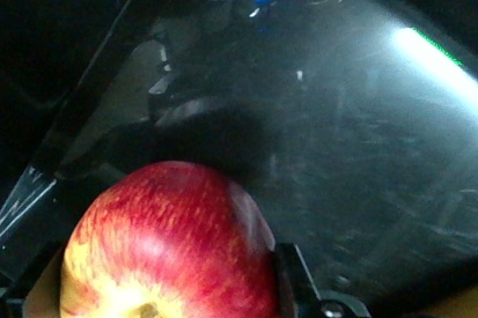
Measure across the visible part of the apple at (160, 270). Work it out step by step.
True size ≈ 6.7 cm
Edge pixels: (61, 270), (273, 270)
Apparent size = 273 - 61 = 212 px
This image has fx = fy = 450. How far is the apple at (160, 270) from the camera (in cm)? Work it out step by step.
Depth = focal length × true size / apparent size = 450 × 6.7 / 212 = 14.2 cm
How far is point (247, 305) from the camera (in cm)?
13.1
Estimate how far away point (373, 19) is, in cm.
17.2
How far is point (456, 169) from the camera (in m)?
0.182
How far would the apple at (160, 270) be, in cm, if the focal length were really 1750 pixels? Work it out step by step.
Depth = focal length × true size / apparent size = 1750 × 6.7 / 212 = 55.3 cm
